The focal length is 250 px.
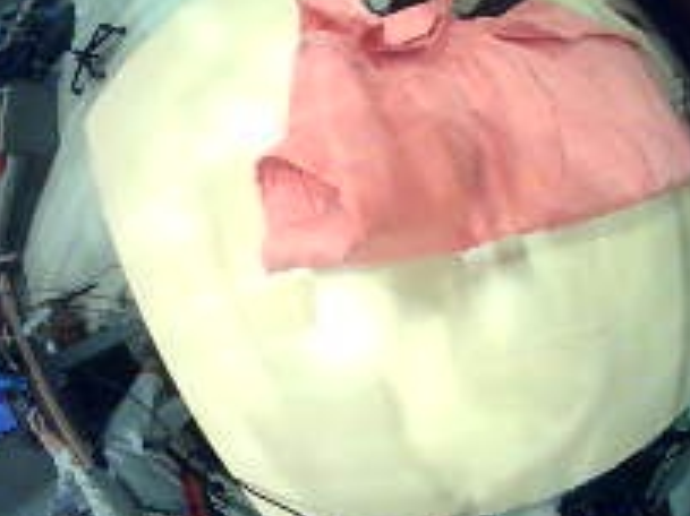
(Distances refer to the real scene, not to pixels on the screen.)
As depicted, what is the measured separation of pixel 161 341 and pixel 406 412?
315mm

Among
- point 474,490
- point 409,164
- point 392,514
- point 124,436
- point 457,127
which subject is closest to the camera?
point 409,164

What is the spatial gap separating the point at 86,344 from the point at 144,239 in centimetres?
84.1

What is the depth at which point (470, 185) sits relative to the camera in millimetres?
151

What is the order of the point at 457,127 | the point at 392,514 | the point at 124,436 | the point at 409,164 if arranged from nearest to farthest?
the point at 409,164 → the point at 457,127 → the point at 392,514 → the point at 124,436

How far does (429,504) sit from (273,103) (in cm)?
47.2

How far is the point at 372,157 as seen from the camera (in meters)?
0.112

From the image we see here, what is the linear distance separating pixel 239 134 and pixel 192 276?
0.157 meters

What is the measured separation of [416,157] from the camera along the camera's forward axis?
123mm

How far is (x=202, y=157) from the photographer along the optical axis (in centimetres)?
23.0

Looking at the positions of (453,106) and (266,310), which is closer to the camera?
(453,106)

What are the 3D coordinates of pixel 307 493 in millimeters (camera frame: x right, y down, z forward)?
(-38, 320, 250)

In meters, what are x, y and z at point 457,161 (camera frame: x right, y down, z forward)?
(0.062, -0.055, 0.137)

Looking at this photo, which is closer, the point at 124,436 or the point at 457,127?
the point at 457,127

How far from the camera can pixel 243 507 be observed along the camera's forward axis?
117.1cm

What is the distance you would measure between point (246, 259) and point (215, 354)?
0.406 ft

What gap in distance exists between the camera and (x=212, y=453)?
108.3 centimetres

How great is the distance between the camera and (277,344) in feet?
0.770

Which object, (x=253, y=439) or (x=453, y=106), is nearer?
(x=453, y=106)

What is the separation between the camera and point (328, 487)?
24.3 centimetres

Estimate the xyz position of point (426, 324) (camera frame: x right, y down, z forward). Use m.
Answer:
(0.069, 0.053, 0.207)

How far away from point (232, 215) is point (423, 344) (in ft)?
0.688

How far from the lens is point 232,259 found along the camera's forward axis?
235 millimetres
